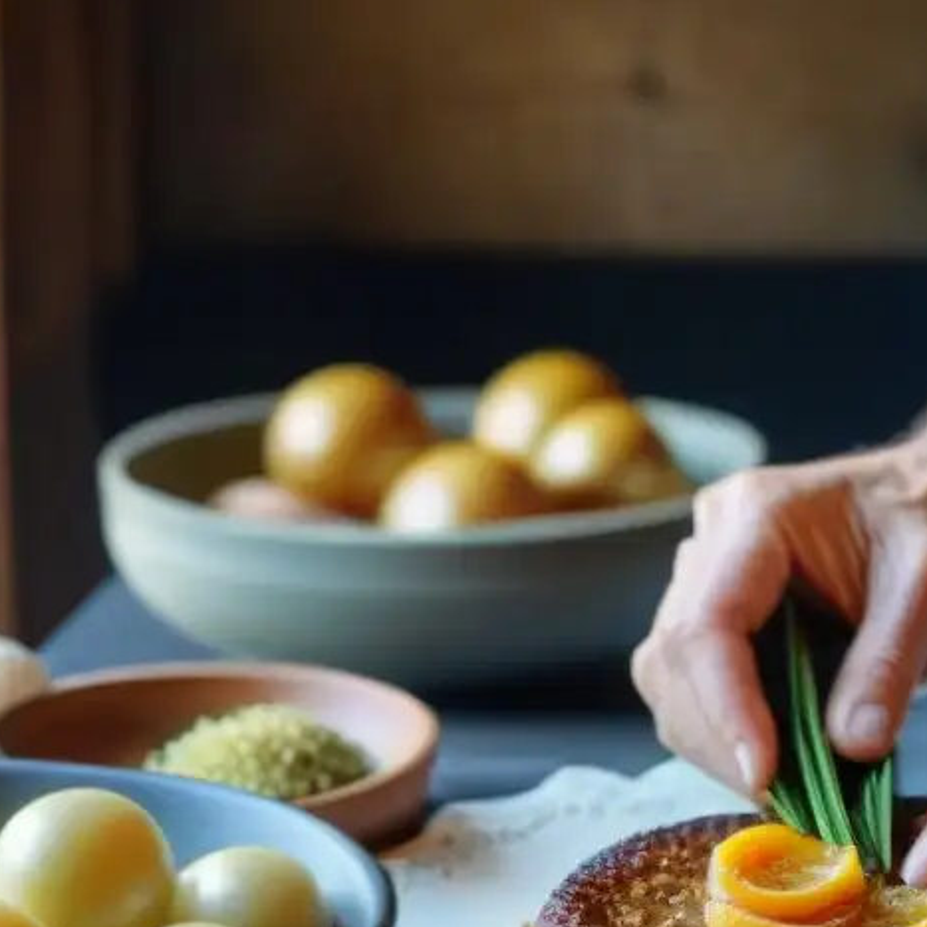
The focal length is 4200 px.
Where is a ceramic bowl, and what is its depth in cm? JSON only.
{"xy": [386, 574], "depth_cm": 149.2}
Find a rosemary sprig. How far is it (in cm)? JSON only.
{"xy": [808, 745], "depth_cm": 126.7}
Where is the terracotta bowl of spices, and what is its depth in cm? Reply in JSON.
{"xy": [247, 735], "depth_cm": 135.0}
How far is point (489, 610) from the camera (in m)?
1.502
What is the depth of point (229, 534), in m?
1.501
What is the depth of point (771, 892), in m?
1.187
